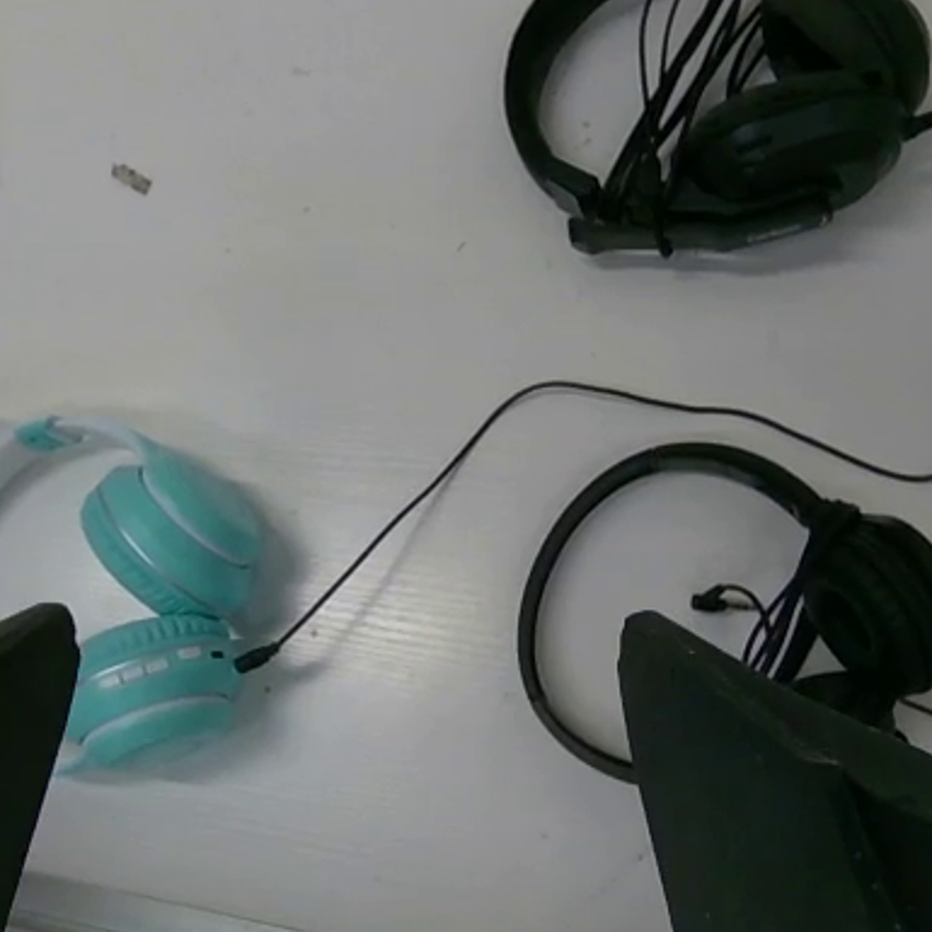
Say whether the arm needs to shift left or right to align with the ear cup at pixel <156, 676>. Left.
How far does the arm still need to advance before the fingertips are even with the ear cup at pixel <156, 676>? About 124 millimetres.
